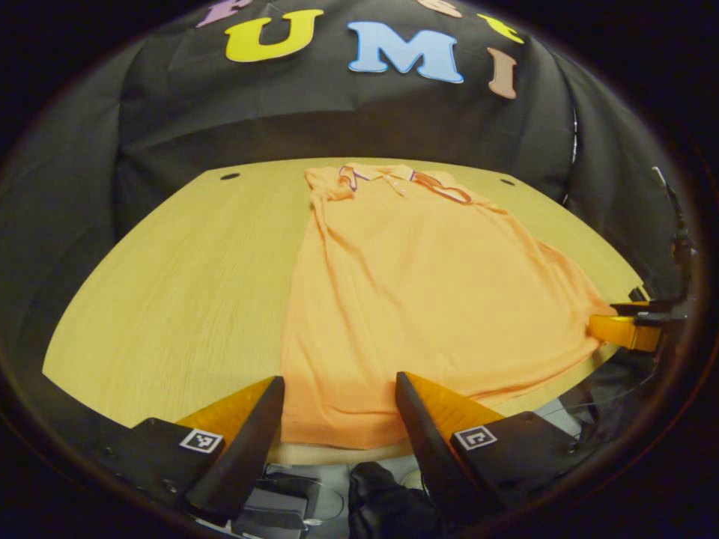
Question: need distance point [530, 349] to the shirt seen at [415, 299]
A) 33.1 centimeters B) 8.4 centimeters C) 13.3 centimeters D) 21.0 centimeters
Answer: C

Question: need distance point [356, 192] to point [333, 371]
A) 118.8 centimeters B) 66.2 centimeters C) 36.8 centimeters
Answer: C

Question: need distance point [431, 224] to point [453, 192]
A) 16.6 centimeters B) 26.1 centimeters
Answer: A

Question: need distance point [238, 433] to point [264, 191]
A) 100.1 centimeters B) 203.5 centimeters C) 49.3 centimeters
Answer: C

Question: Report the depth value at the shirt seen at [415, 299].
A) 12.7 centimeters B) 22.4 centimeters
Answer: B

